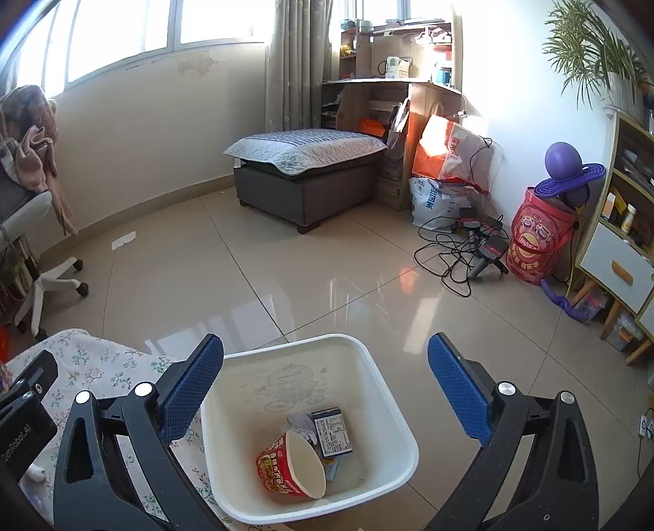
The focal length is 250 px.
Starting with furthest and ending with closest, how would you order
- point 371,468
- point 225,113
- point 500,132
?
1. point 225,113
2. point 500,132
3. point 371,468

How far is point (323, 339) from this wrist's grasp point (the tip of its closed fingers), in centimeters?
20.3

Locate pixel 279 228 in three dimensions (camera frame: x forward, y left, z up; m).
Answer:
(1.098, 0.214, 0.170)

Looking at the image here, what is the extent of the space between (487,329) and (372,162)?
0.928m

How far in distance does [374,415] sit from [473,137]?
1145 millimetres

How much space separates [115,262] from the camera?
0.902 metres

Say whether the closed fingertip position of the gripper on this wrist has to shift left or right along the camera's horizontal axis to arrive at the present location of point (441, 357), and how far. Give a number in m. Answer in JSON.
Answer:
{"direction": "right", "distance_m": 0.046}

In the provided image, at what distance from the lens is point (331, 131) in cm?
123.4

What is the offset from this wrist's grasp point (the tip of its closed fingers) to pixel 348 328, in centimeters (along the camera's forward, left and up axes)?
(53.4, -5.6, -12.9)

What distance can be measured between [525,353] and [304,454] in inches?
26.07

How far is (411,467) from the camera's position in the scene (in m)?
0.182

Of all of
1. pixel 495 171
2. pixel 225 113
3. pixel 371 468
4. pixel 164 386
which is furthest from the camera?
pixel 225 113

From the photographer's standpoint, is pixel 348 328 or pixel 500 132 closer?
pixel 348 328

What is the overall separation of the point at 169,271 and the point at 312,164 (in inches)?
27.17

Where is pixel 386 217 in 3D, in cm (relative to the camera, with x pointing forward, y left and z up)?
(120.3, -28.8, 24.6)

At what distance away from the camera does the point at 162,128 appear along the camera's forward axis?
1124 mm

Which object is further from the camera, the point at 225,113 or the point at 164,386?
the point at 225,113

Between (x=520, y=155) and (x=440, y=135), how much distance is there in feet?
1.319

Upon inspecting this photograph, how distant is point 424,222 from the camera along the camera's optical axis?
110.7 centimetres

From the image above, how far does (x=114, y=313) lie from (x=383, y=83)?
1592 millimetres

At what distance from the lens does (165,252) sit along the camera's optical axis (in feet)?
3.156

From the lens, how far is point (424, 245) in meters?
0.995

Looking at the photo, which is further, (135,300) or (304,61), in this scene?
(304,61)

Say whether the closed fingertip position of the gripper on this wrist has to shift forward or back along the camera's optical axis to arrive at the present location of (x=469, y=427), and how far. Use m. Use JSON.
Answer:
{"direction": "back", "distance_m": 0.067}

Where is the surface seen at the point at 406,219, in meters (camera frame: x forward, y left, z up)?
(1.185, -0.386, 0.236)

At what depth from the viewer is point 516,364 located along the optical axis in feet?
1.701

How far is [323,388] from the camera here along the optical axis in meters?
0.392
